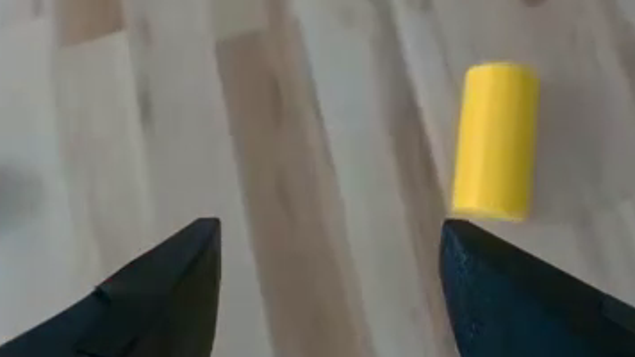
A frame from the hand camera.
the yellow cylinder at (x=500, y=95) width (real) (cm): 2.9
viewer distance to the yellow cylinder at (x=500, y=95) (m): 0.228
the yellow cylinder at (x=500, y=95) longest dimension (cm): 6.1
